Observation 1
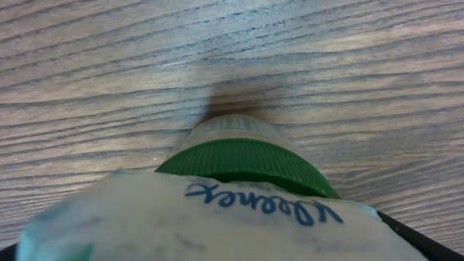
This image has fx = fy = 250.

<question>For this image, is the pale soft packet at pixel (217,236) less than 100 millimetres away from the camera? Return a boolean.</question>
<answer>true</answer>
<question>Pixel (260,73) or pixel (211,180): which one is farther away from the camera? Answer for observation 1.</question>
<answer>pixel (260,73)</answer>
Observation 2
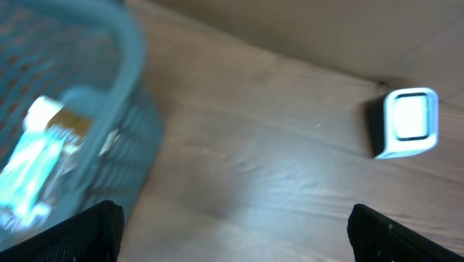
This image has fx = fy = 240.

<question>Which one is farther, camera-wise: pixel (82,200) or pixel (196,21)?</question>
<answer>pixel (196,21)</answer>
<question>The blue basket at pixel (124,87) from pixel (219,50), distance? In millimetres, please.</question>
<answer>362 millimetres</answer>
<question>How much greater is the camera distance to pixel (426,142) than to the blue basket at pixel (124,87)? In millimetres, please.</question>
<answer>216 millimetres</answer>
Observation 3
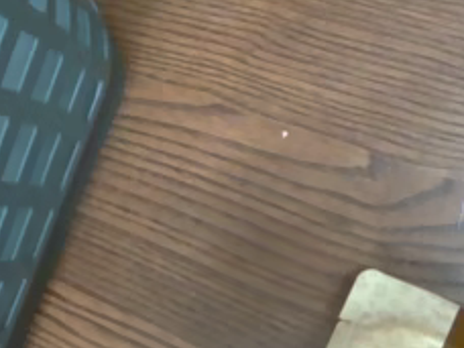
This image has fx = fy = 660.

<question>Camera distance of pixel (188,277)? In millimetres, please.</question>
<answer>344 millimetres</answer>
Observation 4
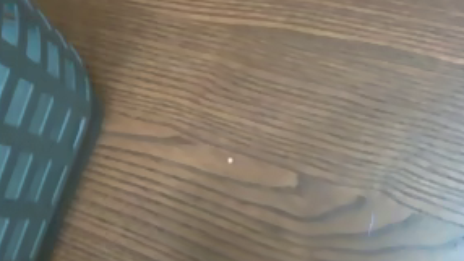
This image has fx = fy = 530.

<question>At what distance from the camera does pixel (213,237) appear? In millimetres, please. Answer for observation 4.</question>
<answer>332 millimetres</answer>
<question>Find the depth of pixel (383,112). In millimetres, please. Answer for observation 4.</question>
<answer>330 millimetres</answer>
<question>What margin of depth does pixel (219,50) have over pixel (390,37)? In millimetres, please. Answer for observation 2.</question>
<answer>129 millimetres</answer>
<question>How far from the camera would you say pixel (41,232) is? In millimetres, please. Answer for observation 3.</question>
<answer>315 millimetres</answer>
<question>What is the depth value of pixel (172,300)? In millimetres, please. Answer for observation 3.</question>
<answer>346 millimetres</answer>
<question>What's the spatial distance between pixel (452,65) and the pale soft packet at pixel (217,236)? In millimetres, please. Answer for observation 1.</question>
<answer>150 millimetres</answer>
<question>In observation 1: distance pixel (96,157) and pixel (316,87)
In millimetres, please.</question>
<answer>125 millimetres</answer>
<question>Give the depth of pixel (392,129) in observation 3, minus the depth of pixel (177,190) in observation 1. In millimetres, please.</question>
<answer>263 millimetres</answer>
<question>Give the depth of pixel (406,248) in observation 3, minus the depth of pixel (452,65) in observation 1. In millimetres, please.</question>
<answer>190 millimetres</answer>
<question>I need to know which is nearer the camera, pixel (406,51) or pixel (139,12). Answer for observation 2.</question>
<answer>pixel (406,51)</answer>
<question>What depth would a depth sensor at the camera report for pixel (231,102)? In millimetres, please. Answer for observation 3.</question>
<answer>349 millimetres</answer>
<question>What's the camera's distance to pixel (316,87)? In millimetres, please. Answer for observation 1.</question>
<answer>128 millimetres</answer>
